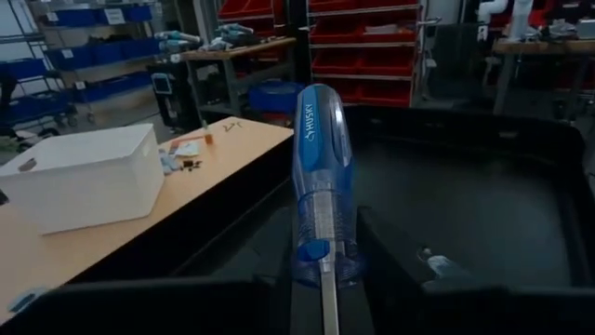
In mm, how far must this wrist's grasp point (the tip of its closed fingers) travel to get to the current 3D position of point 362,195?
152

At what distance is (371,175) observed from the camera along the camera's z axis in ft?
0.930

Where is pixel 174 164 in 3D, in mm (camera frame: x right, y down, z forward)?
(-515, -25, 1232)

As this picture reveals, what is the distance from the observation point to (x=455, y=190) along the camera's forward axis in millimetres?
247

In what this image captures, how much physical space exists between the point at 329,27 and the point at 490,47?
1721mm

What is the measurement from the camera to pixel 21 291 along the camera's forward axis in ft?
2.295

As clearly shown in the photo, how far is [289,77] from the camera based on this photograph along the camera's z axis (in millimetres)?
3731

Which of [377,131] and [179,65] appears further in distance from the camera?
[179,65]

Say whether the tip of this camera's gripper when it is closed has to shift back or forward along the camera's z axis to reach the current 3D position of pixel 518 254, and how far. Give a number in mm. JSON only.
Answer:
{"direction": "forward", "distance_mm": 69}

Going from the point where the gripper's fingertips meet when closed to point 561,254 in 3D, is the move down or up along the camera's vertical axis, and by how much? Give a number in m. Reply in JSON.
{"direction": "down", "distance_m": 0.030}

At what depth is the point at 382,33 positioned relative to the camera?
293.3cm

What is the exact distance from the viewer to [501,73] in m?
2.072

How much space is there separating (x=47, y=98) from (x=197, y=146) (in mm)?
3334

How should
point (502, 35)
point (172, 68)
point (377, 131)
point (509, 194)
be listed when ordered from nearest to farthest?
point (509, 194), point (377, 131), point (502, 35), point (172, 68)

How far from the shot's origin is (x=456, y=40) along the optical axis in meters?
2.933

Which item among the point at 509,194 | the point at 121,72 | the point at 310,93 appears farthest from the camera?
the point at 121,72

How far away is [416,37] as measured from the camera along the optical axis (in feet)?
9.316

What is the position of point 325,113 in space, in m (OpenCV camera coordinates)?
(0.011, -0.023, 0.122)

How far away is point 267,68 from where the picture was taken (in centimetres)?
356.2

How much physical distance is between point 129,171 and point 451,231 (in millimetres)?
857

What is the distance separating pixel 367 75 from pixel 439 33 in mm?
798

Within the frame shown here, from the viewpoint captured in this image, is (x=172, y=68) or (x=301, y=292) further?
(x=172, y=68)

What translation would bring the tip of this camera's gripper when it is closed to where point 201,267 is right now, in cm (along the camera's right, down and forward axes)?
(-7.5, 4.5, 8.8)

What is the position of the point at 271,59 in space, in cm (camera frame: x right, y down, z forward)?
(-35.6, -138.5, 374.2)

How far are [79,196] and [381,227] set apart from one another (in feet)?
3.282

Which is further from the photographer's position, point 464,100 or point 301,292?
point 464,100

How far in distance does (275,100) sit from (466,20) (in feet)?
7.086
